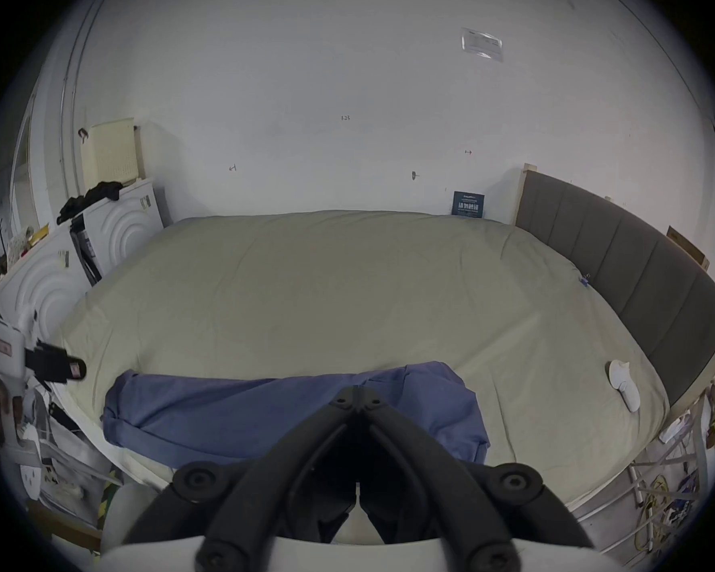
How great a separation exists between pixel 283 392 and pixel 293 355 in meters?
0.082

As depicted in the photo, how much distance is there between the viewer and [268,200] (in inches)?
45.34

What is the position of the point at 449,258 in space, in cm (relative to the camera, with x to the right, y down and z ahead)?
(27.9, -8.5, 65.4)

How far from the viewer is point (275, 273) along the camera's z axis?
1.944ft

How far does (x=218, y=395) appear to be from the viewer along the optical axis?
0.287 m

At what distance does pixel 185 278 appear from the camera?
22.81 inches

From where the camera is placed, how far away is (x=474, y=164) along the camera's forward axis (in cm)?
96.2

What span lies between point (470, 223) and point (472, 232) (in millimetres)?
145

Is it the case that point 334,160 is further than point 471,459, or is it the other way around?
point 334,160

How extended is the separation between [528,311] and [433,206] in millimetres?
826

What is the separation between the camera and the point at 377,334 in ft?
1.368

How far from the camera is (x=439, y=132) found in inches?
35.29

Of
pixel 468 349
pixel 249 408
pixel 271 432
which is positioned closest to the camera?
pixel 271 432

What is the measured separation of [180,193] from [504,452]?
184.2 centimetres

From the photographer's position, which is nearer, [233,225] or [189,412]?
[189,412]

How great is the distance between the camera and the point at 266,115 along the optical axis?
0.889m

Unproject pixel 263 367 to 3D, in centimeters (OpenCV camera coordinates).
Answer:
(-16.1, 13.8, 35.2)

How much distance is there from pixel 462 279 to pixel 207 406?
613 millimetres

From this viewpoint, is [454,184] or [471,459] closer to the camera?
[471,459]

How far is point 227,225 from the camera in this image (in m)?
0.964

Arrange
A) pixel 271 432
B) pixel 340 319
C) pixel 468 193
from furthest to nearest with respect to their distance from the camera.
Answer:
pixel 468 193 > pixel 340 319 > pixel 271 432

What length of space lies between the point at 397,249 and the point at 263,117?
0.977 meters

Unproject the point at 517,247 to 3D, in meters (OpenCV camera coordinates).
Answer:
(0.613, -0.152, 0.728)
